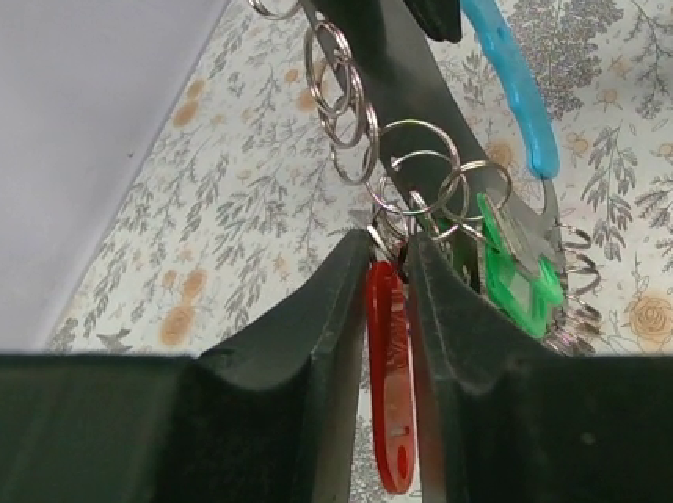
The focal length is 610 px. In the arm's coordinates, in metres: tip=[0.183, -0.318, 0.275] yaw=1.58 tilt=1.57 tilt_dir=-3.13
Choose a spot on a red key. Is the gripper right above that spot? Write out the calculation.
Red key: at (385, 285)
Going straight down, the gripper lands at: (385, 240)
Error right in the image ~ 0.005 m
Error up in the image ~ -0.018 m
Image right, in the arm's axes = (cos(yaw), sin(yaw)) = (cos(1.58), sin(1.58)) = (-0.009, 1.000)
Image up, in the arm's axes = (-sin(yaw), cos(yaw)) = (-1.000, -0.009)
Move = error right * image right + error up * image up = 0.005 * (-0.009, 1.000) + (-0.018) * (-1.000, -0.009) = (0.018, 0.005) m
Goal = tip + move = (0.183, -0.318) + (0.018, 0.005) = (0.201, -0.313) m
Distance to move = sqrt(0.018**2 + 0.005**2) = 0.019 m
Lined up (within 0.02 m)? 0.019 < 0.02, so yes
